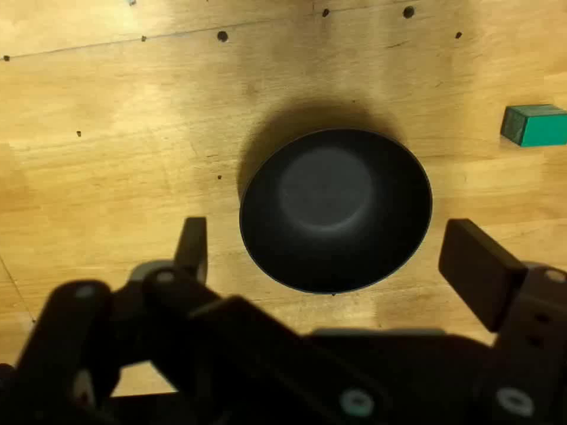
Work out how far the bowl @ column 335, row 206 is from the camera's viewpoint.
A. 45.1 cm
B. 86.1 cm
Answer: A
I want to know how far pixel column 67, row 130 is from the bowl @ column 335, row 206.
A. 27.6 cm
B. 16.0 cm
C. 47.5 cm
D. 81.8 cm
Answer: A
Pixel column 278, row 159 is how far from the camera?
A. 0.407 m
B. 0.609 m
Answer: A
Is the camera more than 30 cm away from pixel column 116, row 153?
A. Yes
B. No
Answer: A
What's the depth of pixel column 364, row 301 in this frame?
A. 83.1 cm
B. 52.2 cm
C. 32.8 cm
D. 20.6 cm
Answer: B
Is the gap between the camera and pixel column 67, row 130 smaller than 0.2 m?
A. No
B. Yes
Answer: A
